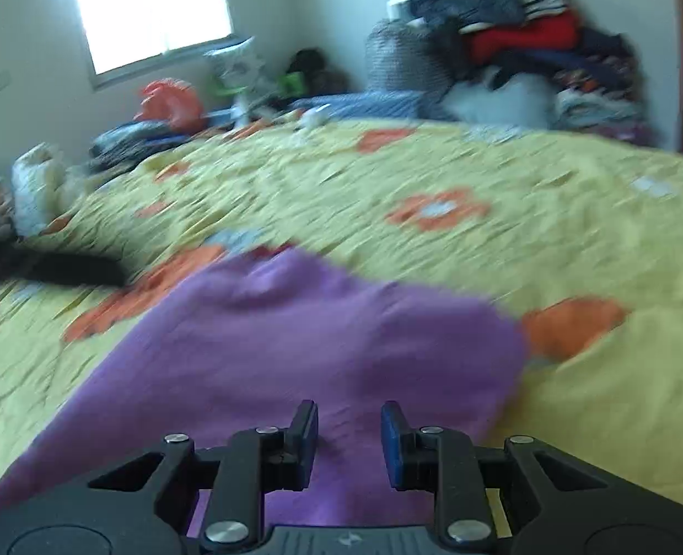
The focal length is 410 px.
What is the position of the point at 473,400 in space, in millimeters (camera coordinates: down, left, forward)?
(54, -59, 171)

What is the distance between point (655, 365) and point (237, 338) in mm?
243

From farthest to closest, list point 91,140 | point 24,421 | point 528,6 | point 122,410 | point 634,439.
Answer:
point 91,140, point 528,6, point 24,421, point 122,410, point 634,439

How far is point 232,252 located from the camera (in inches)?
15.86

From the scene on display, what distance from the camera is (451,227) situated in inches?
13.99

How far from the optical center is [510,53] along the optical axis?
162.0 cm

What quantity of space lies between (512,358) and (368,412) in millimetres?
75

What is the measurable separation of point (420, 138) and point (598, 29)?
5.993 feet

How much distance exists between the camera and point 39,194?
0.79 meters

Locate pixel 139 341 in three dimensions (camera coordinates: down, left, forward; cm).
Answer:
(3.8, 12.5, 23.2)

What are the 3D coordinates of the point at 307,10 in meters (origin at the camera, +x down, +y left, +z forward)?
(-2.066, 0.271, 2.699)

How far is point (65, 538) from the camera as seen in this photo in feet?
0.14

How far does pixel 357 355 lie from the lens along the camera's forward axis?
19.4 cm

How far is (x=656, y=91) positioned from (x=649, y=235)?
82.01 inches

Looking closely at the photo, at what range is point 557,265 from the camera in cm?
27.7

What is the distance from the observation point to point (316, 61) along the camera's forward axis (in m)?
2.81

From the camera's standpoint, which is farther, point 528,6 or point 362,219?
point 528,6

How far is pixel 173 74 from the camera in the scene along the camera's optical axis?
2.25 metres

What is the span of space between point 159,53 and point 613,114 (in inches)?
100.59

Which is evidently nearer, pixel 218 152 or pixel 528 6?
pixel 218 152

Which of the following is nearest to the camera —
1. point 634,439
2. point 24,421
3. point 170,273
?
point 634,439

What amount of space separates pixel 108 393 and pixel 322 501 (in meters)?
0.14

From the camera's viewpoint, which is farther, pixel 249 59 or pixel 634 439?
pixel 249 59
